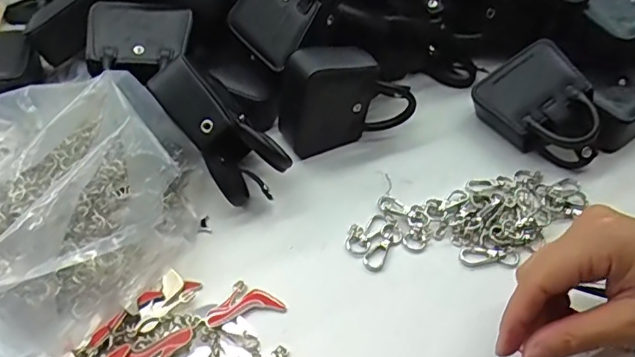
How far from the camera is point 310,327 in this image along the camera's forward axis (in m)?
0.322

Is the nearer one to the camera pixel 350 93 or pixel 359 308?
pixel 359 308

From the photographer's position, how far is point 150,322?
0.310m

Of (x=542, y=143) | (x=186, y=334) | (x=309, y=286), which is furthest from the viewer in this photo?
(x=542, y=143)

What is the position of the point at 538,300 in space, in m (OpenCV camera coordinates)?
(0.110, 0.061, 0.270)

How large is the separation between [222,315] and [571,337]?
7.38 inches

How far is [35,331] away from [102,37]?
209mm

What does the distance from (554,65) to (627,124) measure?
0.075 m

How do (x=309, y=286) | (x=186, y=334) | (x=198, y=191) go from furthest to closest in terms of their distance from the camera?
(x=198, y=191) → (x=309, y=286) → (x=186, y=334)

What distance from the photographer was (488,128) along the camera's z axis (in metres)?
0.456

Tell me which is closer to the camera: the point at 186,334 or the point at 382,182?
the point at 186,334

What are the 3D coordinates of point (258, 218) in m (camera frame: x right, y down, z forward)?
(-0.040, 0.027, 0.372)

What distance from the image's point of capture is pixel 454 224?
1.229 feet

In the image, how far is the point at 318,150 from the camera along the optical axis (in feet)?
1.379

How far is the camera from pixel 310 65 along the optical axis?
372mm

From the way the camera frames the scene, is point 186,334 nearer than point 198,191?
Yes

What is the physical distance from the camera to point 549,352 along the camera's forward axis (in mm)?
269

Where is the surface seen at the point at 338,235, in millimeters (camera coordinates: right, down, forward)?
(14, 39, 370)

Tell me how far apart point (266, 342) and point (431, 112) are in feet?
0.801

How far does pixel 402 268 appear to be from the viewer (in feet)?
1.169

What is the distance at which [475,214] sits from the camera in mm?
377

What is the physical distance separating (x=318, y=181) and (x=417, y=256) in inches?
3.57
